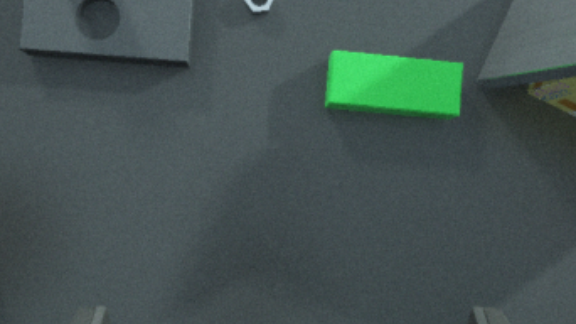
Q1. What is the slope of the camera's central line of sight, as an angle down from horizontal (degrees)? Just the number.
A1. 85

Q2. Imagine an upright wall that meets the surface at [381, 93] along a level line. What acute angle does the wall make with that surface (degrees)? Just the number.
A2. 90

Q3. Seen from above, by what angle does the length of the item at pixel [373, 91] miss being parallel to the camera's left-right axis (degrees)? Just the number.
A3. 5

